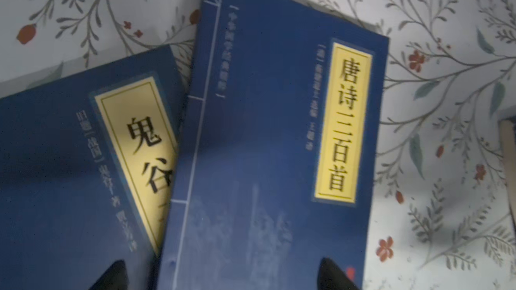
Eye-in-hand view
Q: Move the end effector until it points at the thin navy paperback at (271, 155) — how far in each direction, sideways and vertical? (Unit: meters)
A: 0.029 m to the right; 0.006 m up
